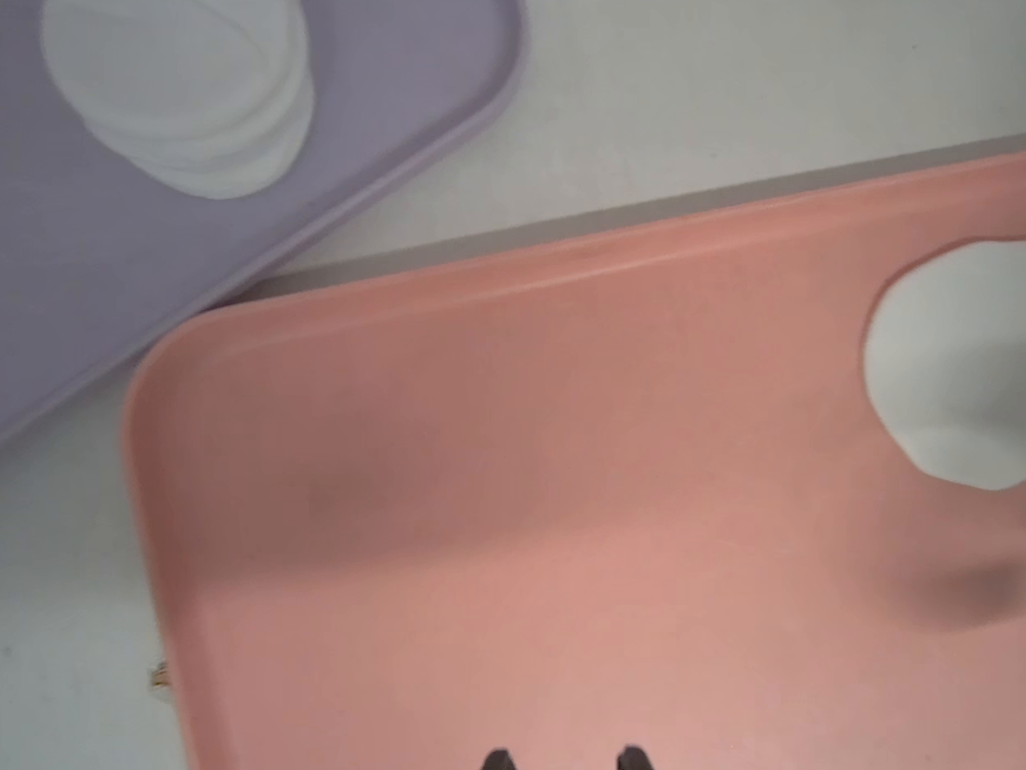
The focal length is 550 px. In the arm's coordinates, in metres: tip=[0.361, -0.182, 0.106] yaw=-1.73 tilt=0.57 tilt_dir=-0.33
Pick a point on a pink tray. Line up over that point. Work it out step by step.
Pink tray: pixel (558, 435)
Where the gripper would land: (492, 623)
Offset right in the image ≈ 0.022 m
Offset up in the image ≈ 0.059 m
Image right, in the arm's axes = (cos(yaw), sin(yaw)) = (cos(-1.73), sin(-1.73)) = (-0.159, -0.987)
Image up, in the arm's axes = (-sin(yaw), cos(yaw)) = (0.987, -0.159)
Move = offset right · image right + offset up · image up = 0.022 · (-0.159, -0.987) + 0.059 · (0.987, -0.159) = (0.055, -0.031) m
New position = tip + move = (0.361, -0.182) + (0.055, -0.031) = (0.416, -0.213) m
Distance to move = √(0.055² + (-0.031)²) = 0.063 m
Lined up to begin with (within 0.02 m)? 0.063 ≥ 0.02, so no
